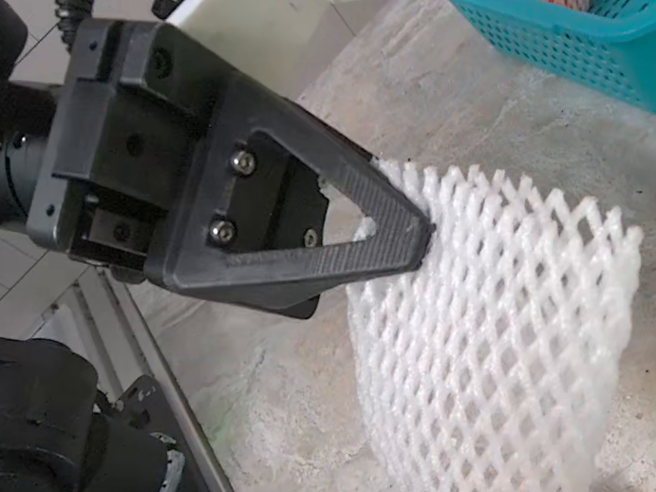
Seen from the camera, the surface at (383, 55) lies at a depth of 65.9 centimeters.
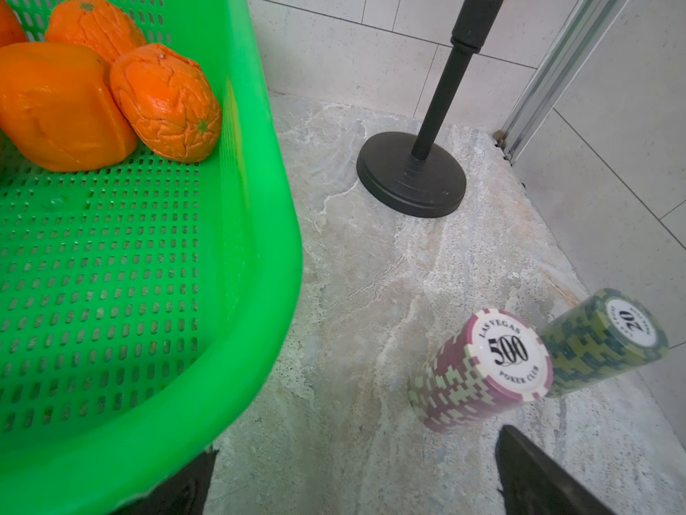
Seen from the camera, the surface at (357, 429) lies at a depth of 15.8 centimeters.
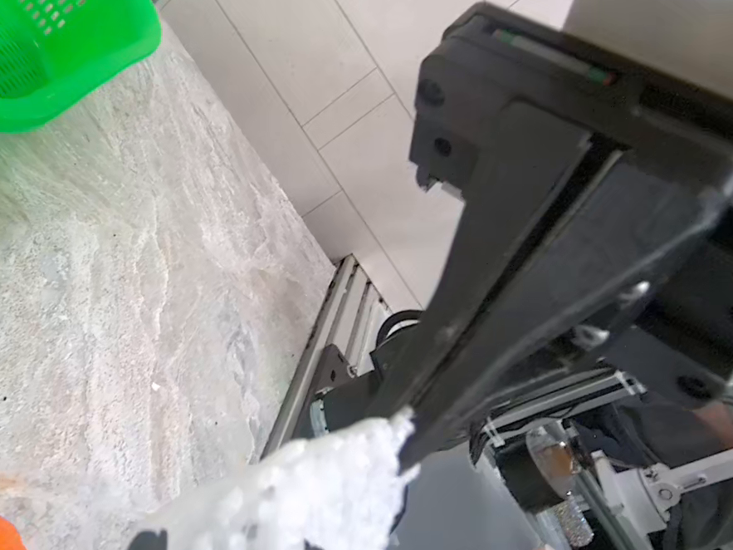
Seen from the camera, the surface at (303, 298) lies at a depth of 60.2 centimeters.
